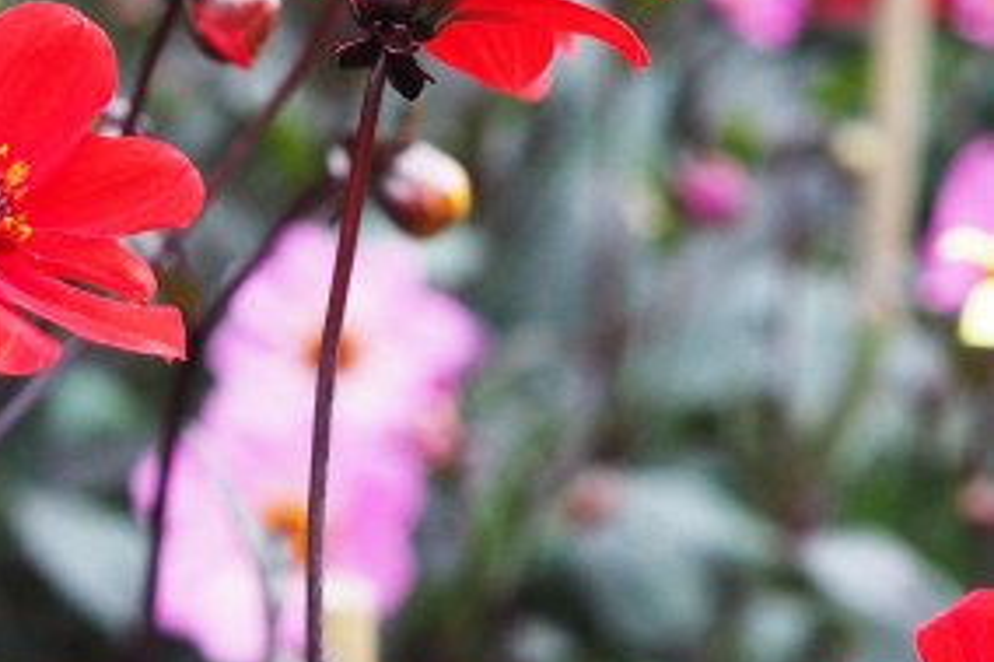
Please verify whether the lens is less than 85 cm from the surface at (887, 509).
Nope.
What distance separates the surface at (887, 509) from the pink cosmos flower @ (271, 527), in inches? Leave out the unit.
11.4
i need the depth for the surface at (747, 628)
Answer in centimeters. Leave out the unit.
132.5
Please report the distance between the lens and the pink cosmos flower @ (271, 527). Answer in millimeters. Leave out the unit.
1177
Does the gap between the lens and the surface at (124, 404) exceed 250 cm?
Nope.
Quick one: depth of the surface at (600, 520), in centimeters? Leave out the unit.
133.1
